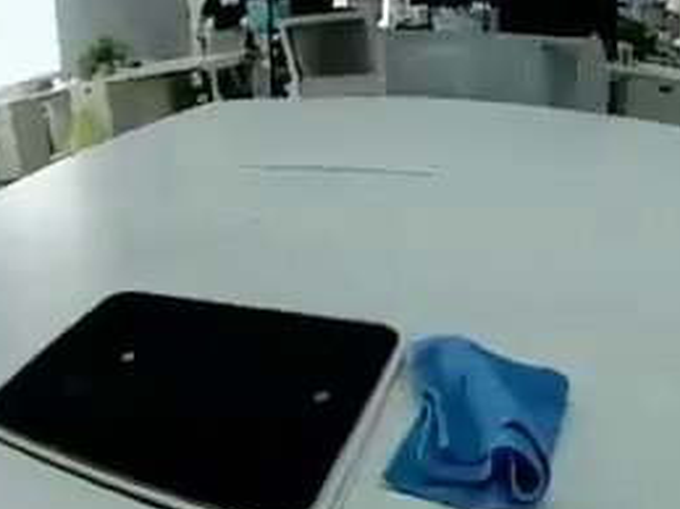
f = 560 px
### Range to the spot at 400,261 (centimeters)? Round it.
43 cm

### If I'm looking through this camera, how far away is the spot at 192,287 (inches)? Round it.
16 in

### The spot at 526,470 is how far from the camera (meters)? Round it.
0.19 m

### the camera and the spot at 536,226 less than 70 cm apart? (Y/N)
Y

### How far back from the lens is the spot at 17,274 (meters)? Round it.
0.48 m

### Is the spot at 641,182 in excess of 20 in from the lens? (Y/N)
Y

